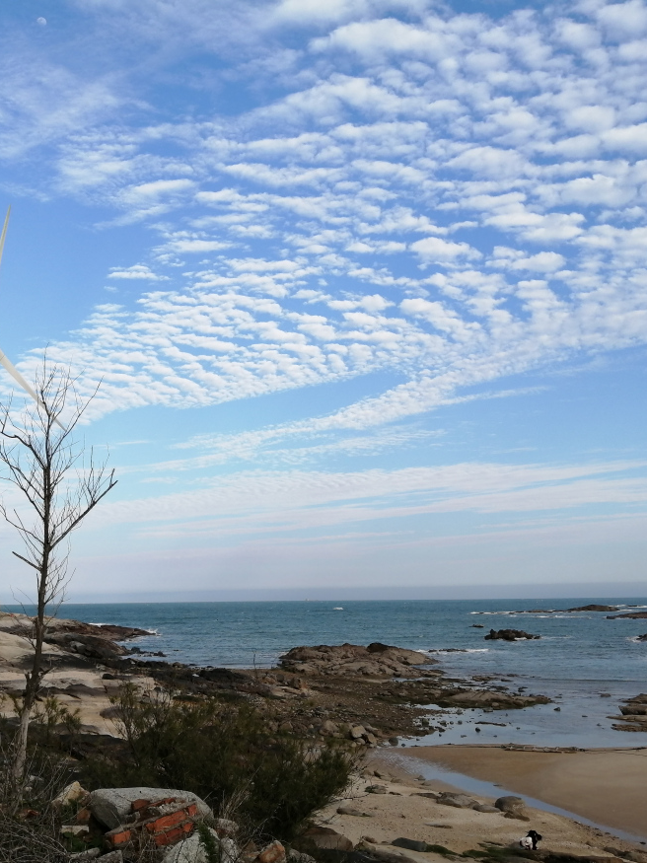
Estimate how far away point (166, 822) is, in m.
6.94
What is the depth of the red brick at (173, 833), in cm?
680.1
